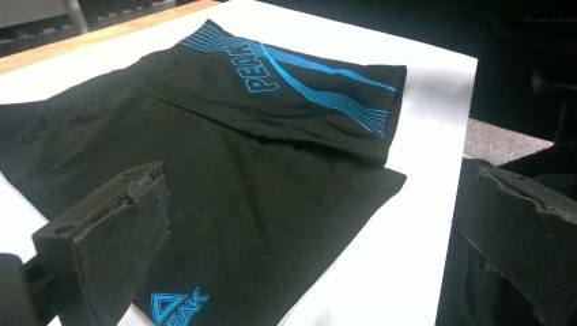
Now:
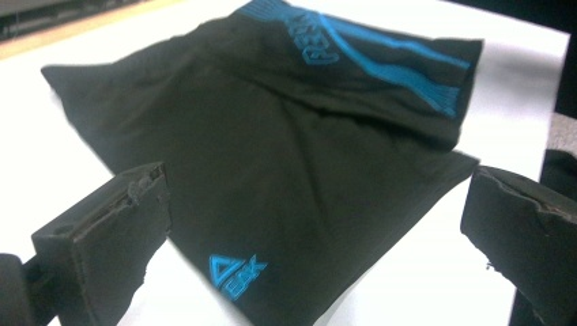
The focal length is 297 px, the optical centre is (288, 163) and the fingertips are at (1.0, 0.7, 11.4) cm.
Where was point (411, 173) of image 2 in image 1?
[347, 191]
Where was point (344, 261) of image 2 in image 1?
[286, 283]
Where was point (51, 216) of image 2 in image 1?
out of view
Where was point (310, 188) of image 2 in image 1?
[252, 214]
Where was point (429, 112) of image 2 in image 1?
[361, 134]
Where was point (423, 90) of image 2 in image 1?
[356, 114]
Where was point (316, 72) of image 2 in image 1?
[257, 101]
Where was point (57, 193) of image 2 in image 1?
out of view
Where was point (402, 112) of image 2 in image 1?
[337, 135]
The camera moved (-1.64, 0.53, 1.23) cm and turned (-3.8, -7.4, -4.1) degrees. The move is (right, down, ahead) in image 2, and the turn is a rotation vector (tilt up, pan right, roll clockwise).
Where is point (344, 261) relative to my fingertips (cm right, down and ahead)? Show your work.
Match in image 1: (286, 283)
Lens distortion: small
Without the rotation = (286, 283) rotated by (3.8, 7.4, 4.1) degrees = (316, 262)
Shift in x = 316 - 344 = -28 px
Pixels from centre = 316 - 288 = 28 px
Depth = (focal length * move right - pixels from centre * move ahead) / shift = (297 * (-1.64) - 28 * 1.23) / (-28) = (-487.08 - 34.44) / (-28) = -521.52 / (-28) = 18.6 cm
Right of the camera = (x - centre x) * depth / focal length = (344 - 288) * 18.6 / 297 = 3.5 cm
Down from the camera = (y - centre y) * depth / focal length = (261 - 163) * 18.6 / 297 = 6.1 cm
From the fingertips = (right, down, depth) - fingertips = (3.5, 6.1, 18.6) - (1.0, 0.7, 11.4) = (2.5, 5.4, 7.2) cm
Between the fingers? no
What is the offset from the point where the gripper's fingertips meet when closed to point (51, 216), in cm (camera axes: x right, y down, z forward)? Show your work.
Match in image 1: out of view, so can't triangulate
Depth ~ 19.5 cm
Right of the camera ~ -15.8 cm
Down from the camera ~ 3.6 cm
From the fingertips = (right, down, depth) - fingertips = (-15.8, 3.6, 19.5) - (1.0, 0.7, 11.4) = (-16.8, 2.9, 8.1) cm
Between the fingers? no
